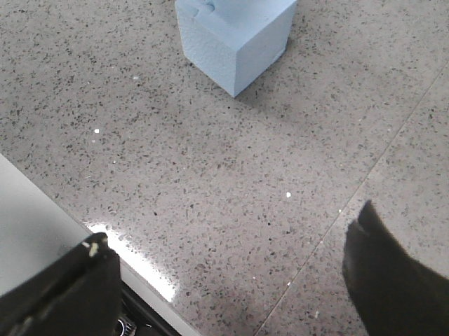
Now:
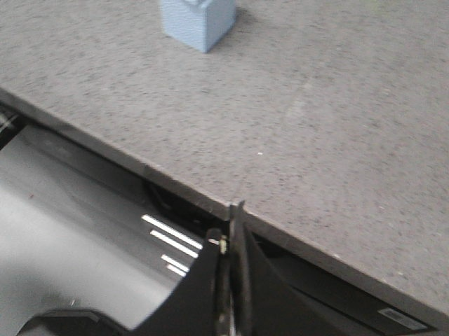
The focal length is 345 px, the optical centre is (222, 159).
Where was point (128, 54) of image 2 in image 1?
[132, 88]
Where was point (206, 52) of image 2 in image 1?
[237, 97]
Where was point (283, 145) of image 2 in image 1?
[324, 270]
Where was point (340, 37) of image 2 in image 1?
[434, 95]
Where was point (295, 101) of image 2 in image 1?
[352, 197]
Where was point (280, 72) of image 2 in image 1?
[337, 144]
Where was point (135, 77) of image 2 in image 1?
[137, 127]
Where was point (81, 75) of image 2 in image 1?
[65, 115]
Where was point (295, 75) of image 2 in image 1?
[358, 156]
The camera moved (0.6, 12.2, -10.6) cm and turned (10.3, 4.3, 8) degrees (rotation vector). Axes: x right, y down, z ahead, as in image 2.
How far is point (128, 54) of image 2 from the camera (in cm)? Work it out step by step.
Same point in image 1: (132, 88)
Lens distortion: small
Corrected for the turn = (132, 88) rotated by (-10.3, -4.3, -8) degrees = (101, 165)
Shift in y = 165 - 54 = 111 px
Pixels from centre = 165 - 159 = 6 px
Depth = (focal length * move down - pixels from centre * move ahead) / shift = (345 * 12.2 - 6 * (-10.6)) / 111 = (4209 - (-63.6)) / 111 = 4272.6 / 111 = 38.5 cm
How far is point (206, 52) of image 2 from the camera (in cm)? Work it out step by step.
Same point in image 1: (237, 97)
Lens distortion: small
Corrected for the turn = (237, 97) rotated by (-10.3, -4.3, -8) degrees = (207, 160)
Shift in y = 160 - 52 = 108 px
Pixels from centre = 160 - 159 = 1 px
Depth = (focal length * move down - pixels from centre * move ahead) / shift = (345 * 12.2 - 1 * (-10.6)) / 108 = (4209 - (-10.6)) / 108 = 4219.6 / 108 = 39.1 cm
